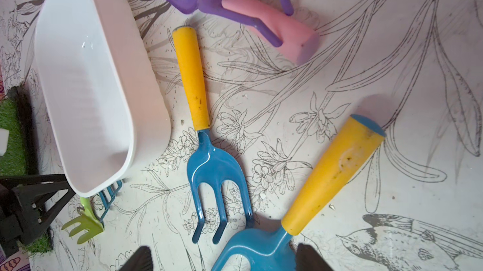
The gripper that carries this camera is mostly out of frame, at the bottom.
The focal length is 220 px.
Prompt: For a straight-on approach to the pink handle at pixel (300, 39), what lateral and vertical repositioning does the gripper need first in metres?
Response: right by 0.05m; up by 0.07m

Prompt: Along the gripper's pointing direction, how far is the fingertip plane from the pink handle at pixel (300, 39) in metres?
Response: 0.11m

